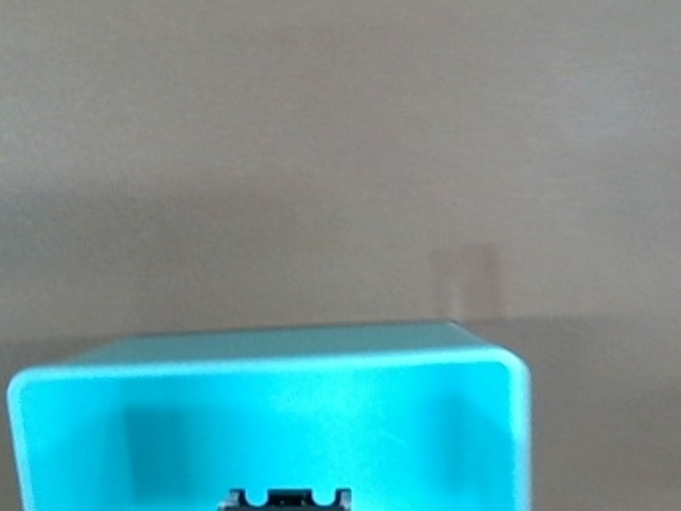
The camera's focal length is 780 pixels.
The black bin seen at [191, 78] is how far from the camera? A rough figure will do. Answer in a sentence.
This image doesn't seem to have a black bin in it.

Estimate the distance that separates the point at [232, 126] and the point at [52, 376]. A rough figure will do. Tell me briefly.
Approximately 11 centimetres.

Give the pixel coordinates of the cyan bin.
[478, 416]

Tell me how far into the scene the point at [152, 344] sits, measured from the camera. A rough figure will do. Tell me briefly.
Approximately 26 centimetres.

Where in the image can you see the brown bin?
I don't see a brown bin.

